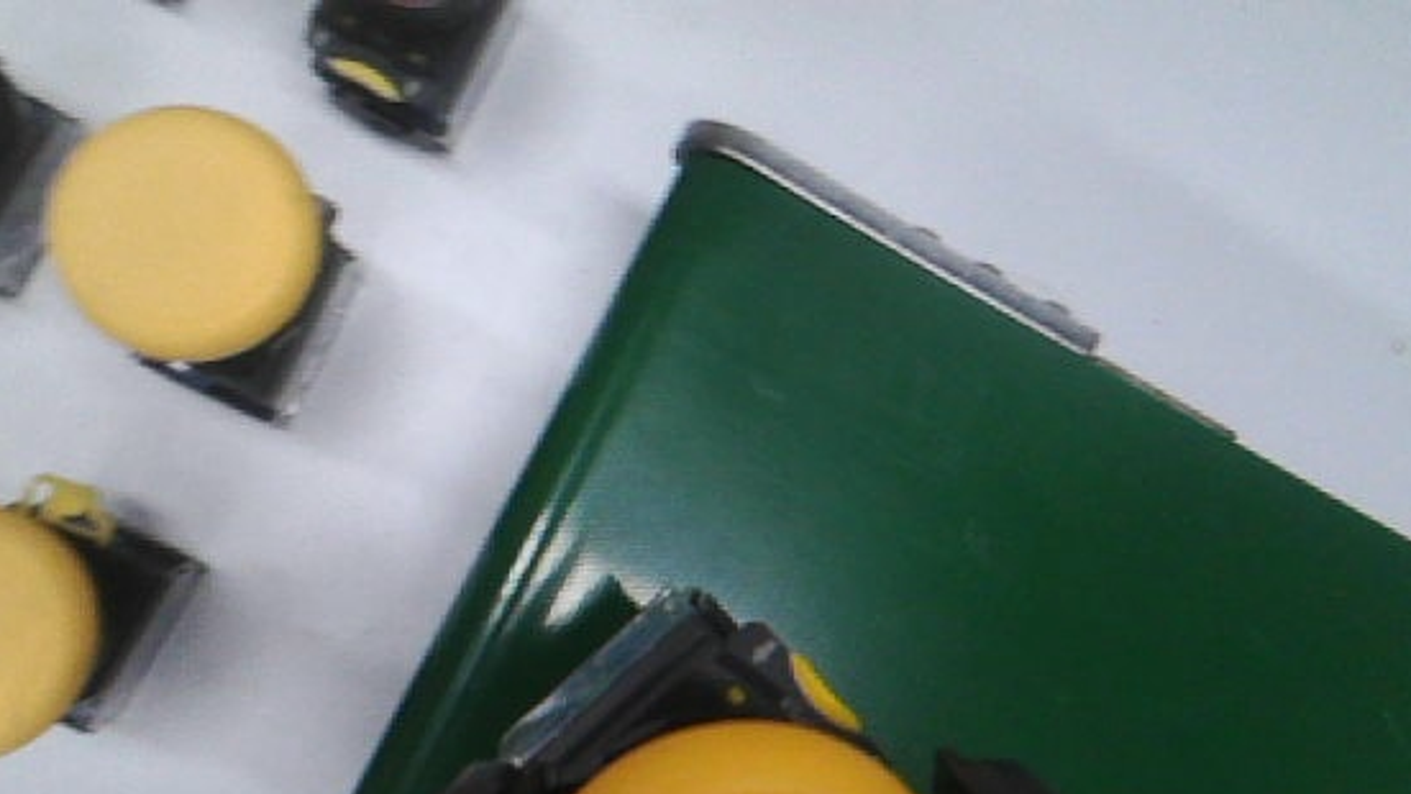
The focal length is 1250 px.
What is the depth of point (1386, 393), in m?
0.31
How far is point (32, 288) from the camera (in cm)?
25.2
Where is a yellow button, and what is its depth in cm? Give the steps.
Position in the image: (183, 216)
Opposite edges: (129, 119), (245, 350)
Span in the image = √((245 - 129)² + (350 - 119)²) = 258 px
Real span ≈ 3.7 cm
Distance from the camera = focal length · real span / span in the image = 1250 · 3.7 / 258 = 17.9 cm
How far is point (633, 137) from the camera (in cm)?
27.6
